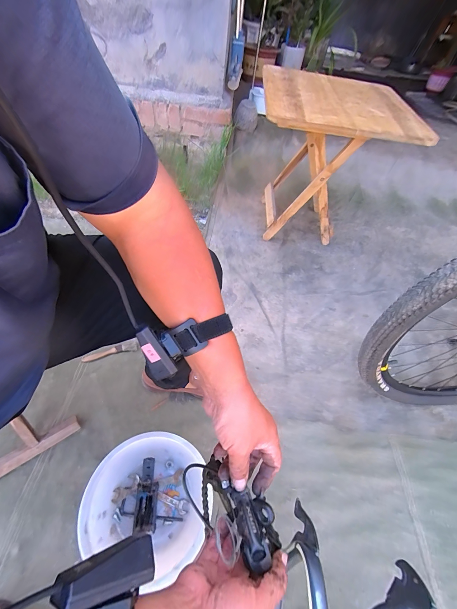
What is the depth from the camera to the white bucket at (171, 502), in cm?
54.5
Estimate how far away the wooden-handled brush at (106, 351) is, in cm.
74.4
